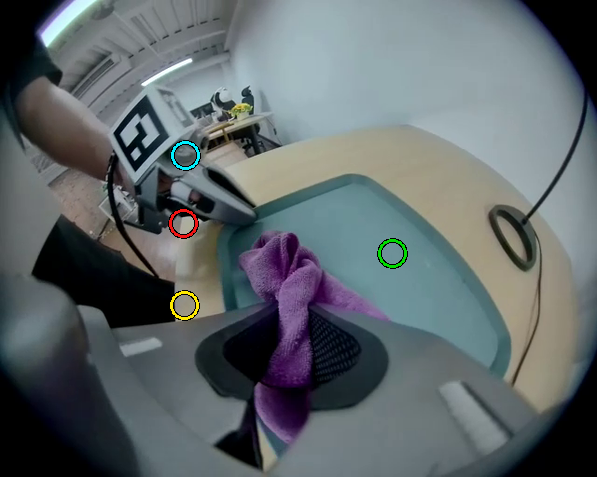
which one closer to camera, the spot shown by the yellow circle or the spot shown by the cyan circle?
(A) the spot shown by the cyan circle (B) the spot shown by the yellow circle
A
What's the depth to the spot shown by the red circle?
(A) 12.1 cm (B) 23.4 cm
B
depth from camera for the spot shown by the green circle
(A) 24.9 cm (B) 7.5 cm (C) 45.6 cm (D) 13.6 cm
D
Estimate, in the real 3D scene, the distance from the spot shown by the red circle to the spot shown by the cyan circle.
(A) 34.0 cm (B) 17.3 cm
B
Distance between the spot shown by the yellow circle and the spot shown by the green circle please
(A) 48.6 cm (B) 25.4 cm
B
